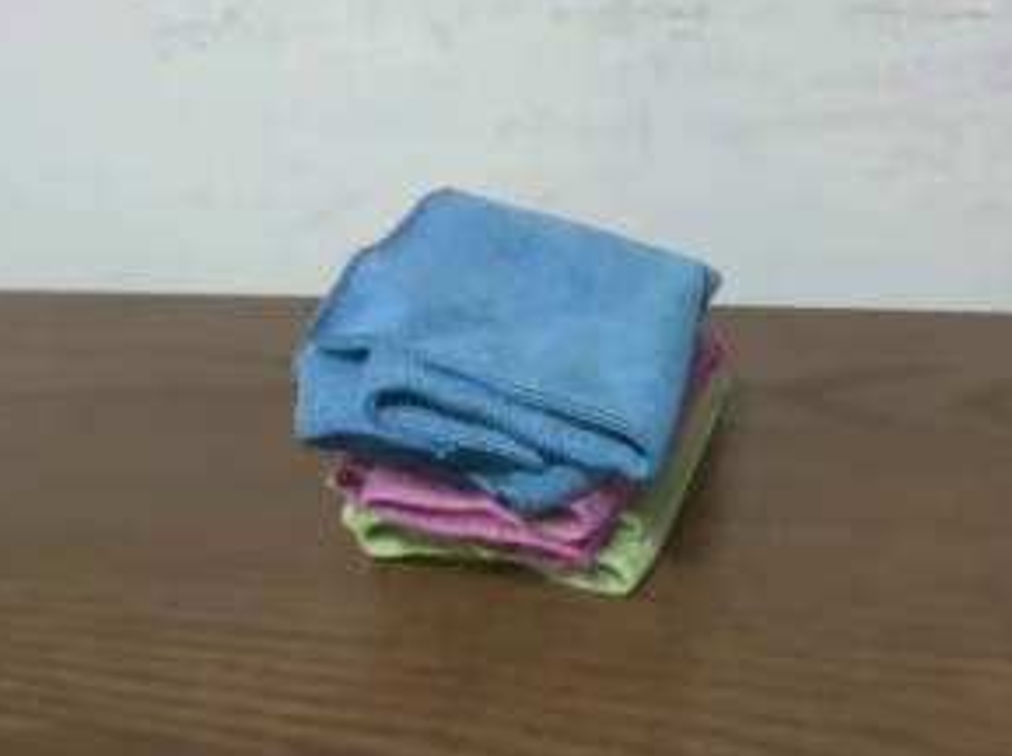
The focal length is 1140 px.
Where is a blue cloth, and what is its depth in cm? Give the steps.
Location: (495, 358)
Opposite edges: (328, 298), (679, 407)
Size in pixels = sqrt((679 - 328)^2 + (407 - 298)^2) = 368 px
Physical size: about 12.7 cm
Depth = focal length * physical size / size in pixels = 1140 * 12.7 / 368 = 39.3 cm
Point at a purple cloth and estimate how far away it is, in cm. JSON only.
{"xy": [425, 502], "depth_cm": 38.9}
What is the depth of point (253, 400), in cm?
55.3
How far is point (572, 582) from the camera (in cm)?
41.0
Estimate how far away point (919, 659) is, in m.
0.37
